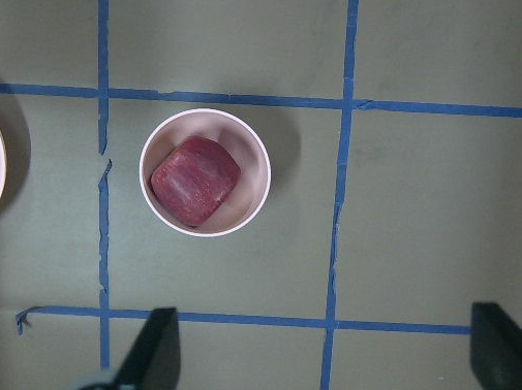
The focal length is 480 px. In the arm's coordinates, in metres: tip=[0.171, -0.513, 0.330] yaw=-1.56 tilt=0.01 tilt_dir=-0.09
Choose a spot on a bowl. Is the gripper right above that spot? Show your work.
Bowl: at (218, 126)
Going straight down, the gripper lands at: (300, 168)
Offset right in the image: about -0.082 m
Offset up in the image: about 0.046 m
Image right, in the arm's axes = (cos(yaw), sin(yaw)) = (cos(-1.56), sin(-1.56)) = (0.011, -1.000)
Image up, in the arm's axes = (-sin(yaw), cos(yaw)) = (1.000, 0.011)
Move = offset right * image right + offset up * image up = -0.082 * (0.011, -1.000) + 0.046 * (1.000, 0.011) = (0.045, 0.083) m
New position = tip + move = (0.171, -0.513) + (0.045, 0.083) = (0.216, -0.430) m
Length of the move = sqrt(0.045^2 + 0.083^2) = 0.094 m
Lined up (within 0.02 m)? 0.094 >= 0.02, so no
